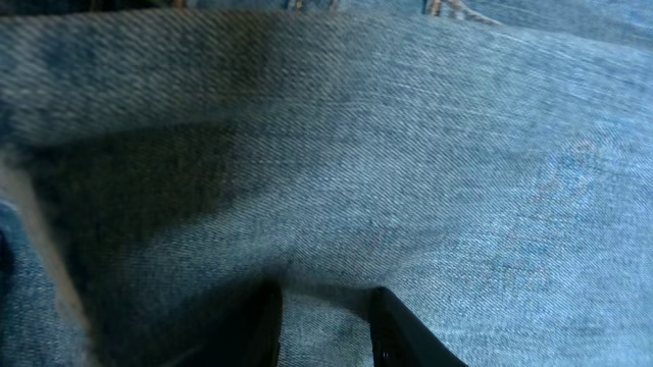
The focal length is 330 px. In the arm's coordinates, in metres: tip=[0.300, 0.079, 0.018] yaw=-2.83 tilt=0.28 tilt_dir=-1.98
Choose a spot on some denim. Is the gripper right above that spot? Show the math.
Denim: at (339, 153)
Where the gripper would land: (324, 301)
Error right in the image ≈ 0.003 m
Error up in the image ≈ 0.043 m
Image right, in the arm's axes = (cos(yaw), sin(yaw)) = (cos(-2.83), sin(-2.83)) = (-0.952, -0.307)
Image up, in the arm's axes = (-sin(yaw), cos(yaw)) = (0.307, -0.952)
Move = error right * image right + error up * image up = 0.003 * (-0.952, -0.307) + 0.043 * (0.307, -0.952) = (0.010, -0.042) m
Goal = tip + move = (0.300, 0.079) + (0.010, -0.042) = (0.310, 0.037) m
Distance to move = sqrt(0.010^2 + (-0.042)^2) = 0.043 m
Lined up (within 0.02 m)? 0.043 >= 0.02, so no
